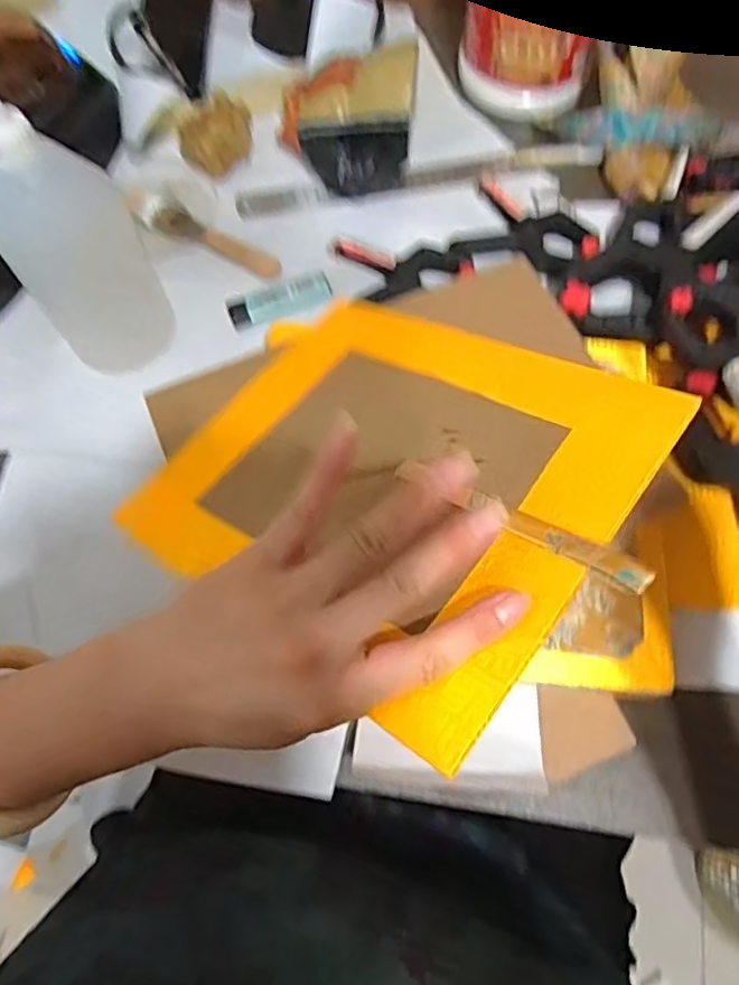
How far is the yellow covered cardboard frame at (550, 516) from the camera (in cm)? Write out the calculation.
Edges: (690, 395), (418, 757)
Actual span ~ 23.1 cm
Apparent span = sqrt((690 - 418)**2 + (757 - 395)**2) = 453 px
Focal length ~ 630 px
Distance from the camera = focal length * actual span / apparent span = 630 * 23.1 / 453 = 32.1 cm
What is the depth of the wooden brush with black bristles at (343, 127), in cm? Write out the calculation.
Edges: (349, 55), (349, 198)
Actual span ~ 11.4 cm
Apparent span = 198 - 55 = 143 px
Distance from the camera = focal length * actual span / apparent span = 630 * 11.4 / 143 = 50.2 cm
